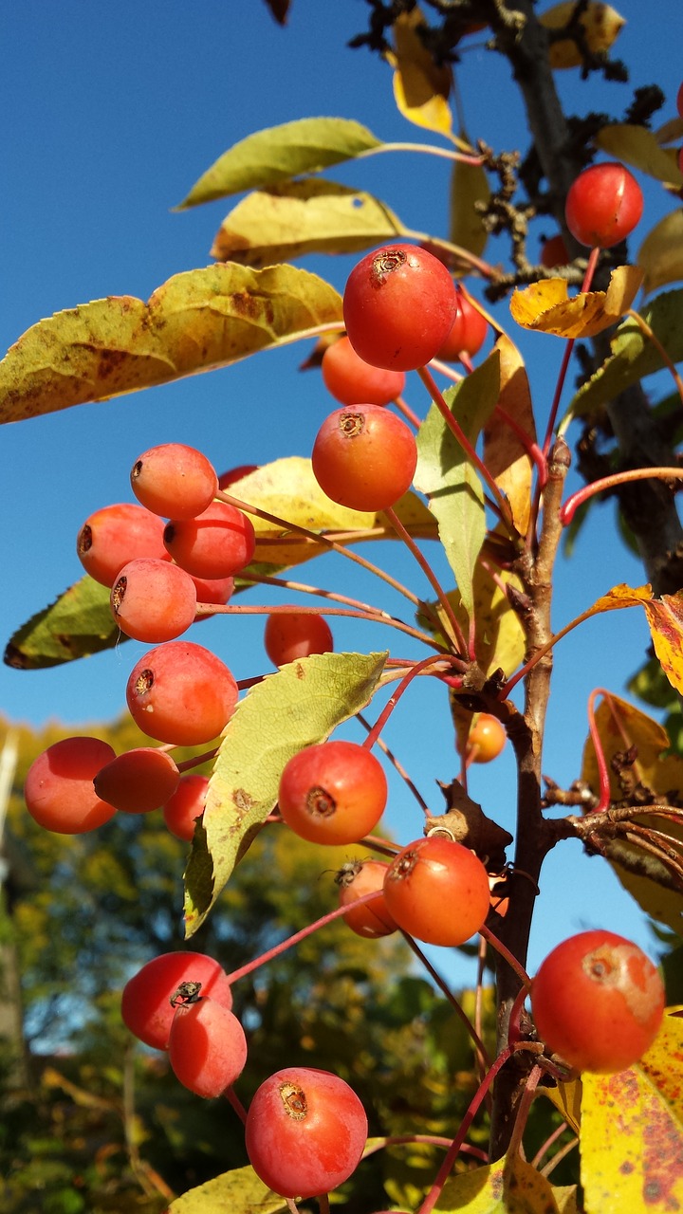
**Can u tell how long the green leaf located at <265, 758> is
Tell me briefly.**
Maybe 40mm.

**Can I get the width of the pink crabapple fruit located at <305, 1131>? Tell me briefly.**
Just about 15mm.

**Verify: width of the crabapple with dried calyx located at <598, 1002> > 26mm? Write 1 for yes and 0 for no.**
0

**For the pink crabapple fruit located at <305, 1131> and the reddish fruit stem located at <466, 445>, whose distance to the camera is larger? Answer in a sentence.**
That would be the reddish fruit stem.

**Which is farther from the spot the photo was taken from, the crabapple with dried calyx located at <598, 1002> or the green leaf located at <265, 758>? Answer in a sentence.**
It would be the green leaf.

